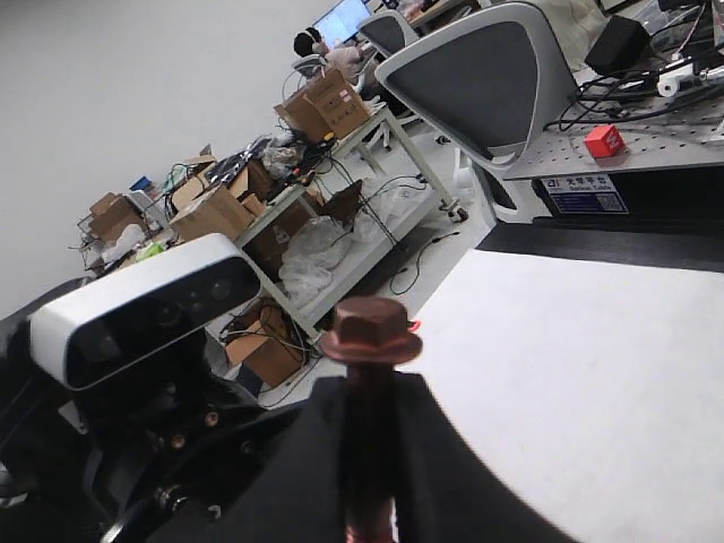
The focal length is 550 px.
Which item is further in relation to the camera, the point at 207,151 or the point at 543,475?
the point at 207,151

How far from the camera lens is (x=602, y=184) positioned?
0.723 meters

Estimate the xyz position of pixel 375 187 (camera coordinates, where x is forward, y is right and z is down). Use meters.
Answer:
(2.537, 0.035, -0.275)

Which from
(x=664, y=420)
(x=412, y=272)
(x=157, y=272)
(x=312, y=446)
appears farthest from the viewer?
(x=412, y=272)

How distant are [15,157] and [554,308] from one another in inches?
133.66

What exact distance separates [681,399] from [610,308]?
14.1cm

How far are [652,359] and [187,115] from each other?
3369mm

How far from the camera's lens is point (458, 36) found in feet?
3.553

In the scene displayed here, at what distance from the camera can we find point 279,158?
7.209 feet

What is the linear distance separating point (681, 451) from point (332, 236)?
2055mm

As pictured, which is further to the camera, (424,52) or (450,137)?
(450,137)

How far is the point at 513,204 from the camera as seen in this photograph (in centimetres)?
139.9

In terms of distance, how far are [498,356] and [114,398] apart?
1.573 feet

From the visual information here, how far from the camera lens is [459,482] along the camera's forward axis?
0.073 metres

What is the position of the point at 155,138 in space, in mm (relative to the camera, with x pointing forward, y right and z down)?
(3408, -1290, -663)

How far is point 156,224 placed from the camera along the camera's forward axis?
9.732ft

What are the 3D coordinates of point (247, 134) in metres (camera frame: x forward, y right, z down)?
(3.589, -0.774, -0.730)

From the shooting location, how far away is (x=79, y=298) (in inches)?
8.30

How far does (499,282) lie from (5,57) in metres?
3.357

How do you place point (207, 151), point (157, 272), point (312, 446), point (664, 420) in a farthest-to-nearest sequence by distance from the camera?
point (207, 151), point (664, 420), point (157, 272), point (312, 446)

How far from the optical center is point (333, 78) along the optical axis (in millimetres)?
2100

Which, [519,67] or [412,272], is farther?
[412,272]

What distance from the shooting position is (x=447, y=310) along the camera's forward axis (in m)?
0.766
